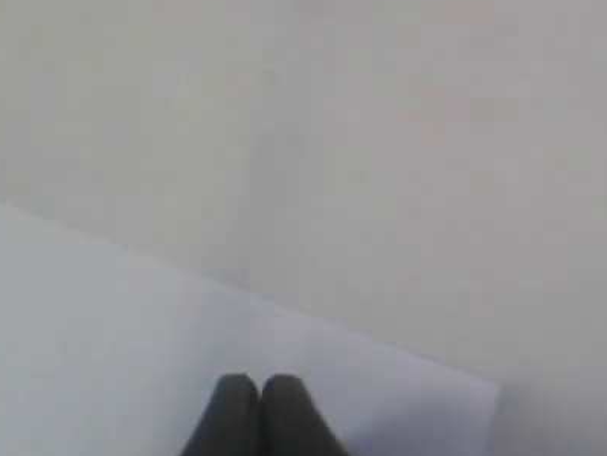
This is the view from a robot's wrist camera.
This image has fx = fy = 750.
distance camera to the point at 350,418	0.126 m
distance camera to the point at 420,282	0.128 m
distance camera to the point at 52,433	0.145 m
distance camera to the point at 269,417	0.099 m
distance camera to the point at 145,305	0.145 m
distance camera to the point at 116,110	0.161 m
